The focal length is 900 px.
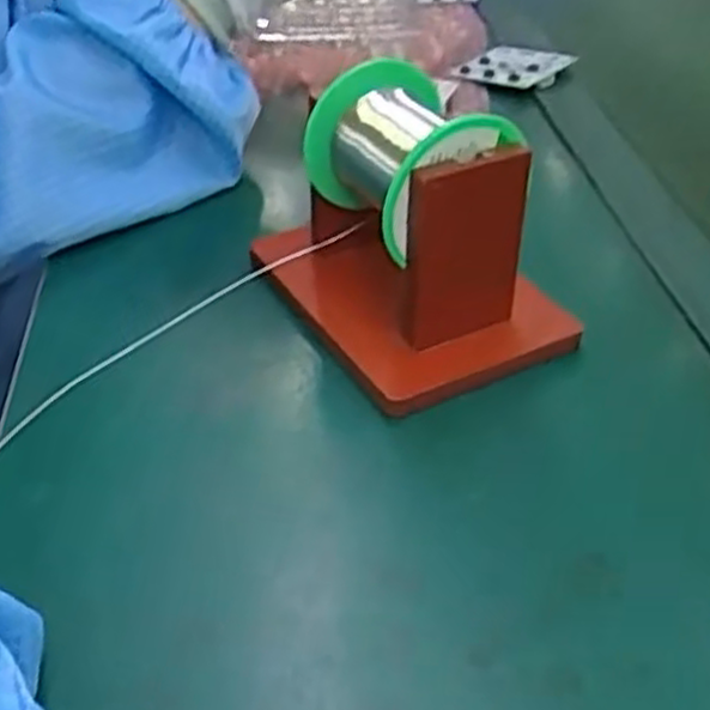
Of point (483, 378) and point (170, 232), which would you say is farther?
point (170, 232)

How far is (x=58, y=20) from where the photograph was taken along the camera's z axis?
18.85 inches

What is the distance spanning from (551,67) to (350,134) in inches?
12.16

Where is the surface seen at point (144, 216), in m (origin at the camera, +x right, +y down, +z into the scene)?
(-0.112, -0.074, 0.480)

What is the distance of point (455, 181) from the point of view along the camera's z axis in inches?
13.32

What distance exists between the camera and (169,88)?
1.575ft

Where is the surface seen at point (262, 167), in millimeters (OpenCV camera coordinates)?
(-57, -115, 556)

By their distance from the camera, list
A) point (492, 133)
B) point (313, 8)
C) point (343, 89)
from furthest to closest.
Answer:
point (313, 8)
point (343, 89)
point (492, 133)

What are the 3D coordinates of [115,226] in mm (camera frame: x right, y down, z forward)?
(-125, -67, 473)

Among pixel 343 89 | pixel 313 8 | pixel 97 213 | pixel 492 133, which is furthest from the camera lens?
pixel 313 8

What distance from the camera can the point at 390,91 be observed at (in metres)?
0.389

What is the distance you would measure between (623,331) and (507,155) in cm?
10.0

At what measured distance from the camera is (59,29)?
48.2 centimetres

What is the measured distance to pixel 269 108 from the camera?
0.593 metres

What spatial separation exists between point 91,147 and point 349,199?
146 mm

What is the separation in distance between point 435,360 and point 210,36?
0.256 m

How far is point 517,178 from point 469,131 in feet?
0.098

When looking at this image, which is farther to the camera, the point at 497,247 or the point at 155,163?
the point at 155,163

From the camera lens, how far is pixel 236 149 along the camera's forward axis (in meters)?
0.499

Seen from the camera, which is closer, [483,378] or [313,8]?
[483,378]

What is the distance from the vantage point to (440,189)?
1.108ft

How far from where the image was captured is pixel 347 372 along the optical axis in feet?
1.255

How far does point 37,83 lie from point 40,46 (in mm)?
35
